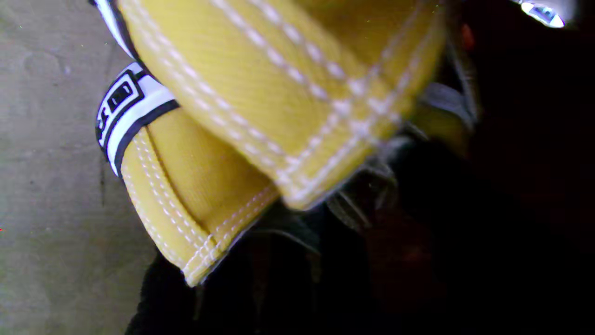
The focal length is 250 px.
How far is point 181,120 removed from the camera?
3.00 inches

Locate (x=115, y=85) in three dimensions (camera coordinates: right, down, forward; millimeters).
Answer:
(-60, -29, 87)

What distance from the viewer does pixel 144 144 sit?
0.256 ft

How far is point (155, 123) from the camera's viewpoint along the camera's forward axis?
78 mm

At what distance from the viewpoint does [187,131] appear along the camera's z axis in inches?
2.97

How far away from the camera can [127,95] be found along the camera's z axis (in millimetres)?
83

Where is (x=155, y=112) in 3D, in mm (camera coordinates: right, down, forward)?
(-42, -17, 78)

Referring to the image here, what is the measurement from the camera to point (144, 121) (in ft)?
0.259

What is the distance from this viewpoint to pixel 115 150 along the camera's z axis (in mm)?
85

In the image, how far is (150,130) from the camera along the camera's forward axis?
7.8 cm
